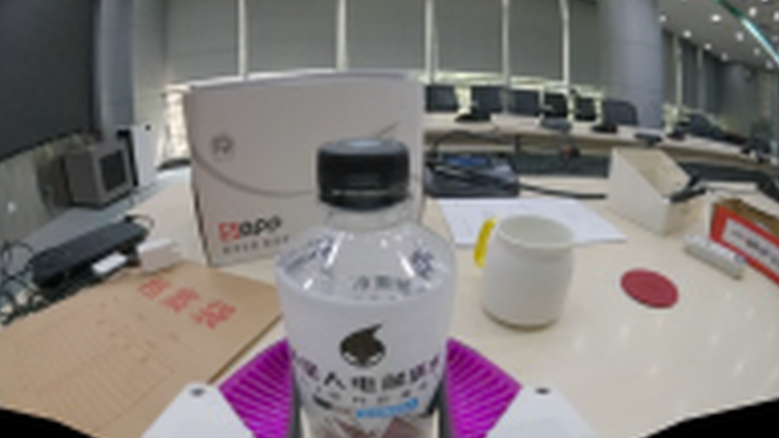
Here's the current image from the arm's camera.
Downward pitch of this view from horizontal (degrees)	21
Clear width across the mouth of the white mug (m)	0.074
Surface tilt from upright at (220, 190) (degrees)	1
